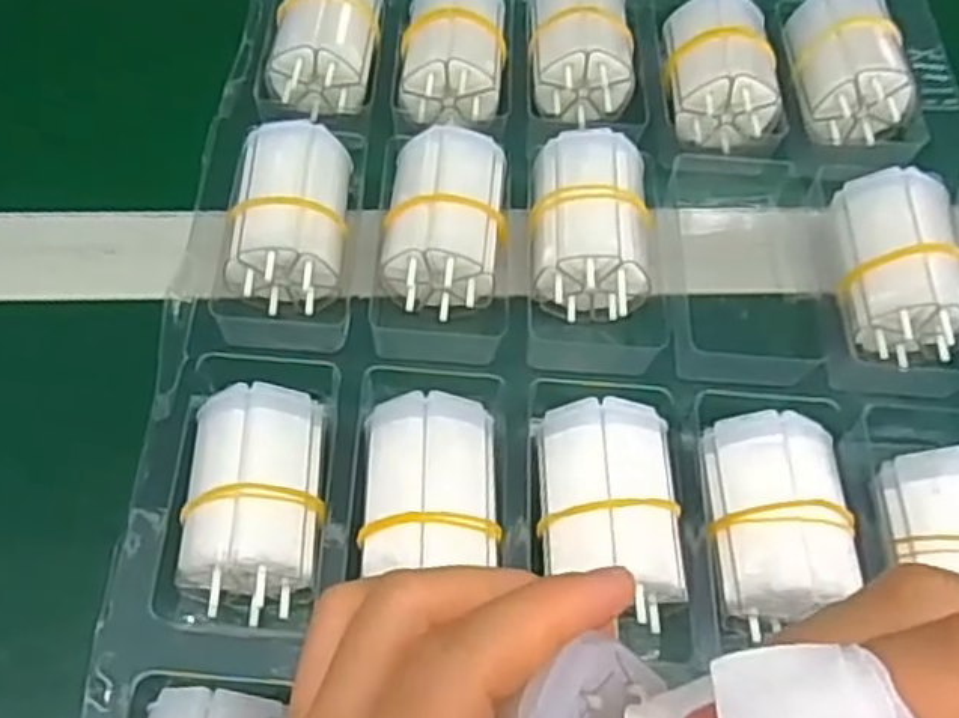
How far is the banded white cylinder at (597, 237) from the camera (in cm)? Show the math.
Edge pixels: (587, 129), (592, 319)
Real size ≈ 6.7 cm
Size in pixels = √((592 - 587)² + (319 - 129)²) = 190 px
Focal length ≈ 920 px
Distance from the camera = focal length · real size / size in pixels = 920 · 6.7 / 190 = 32.4 cm
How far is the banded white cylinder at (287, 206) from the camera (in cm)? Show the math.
Edge pixels: (295, 120), (274, 316)
Real size ≈ 6.9 cm
Size in pixels = √((295 - 274)² + (316 - 120)²) = 197 px
Distance from the camera = focal length · real size / size in pixels = 920 · 6.9 / 197 = 32.2 cm
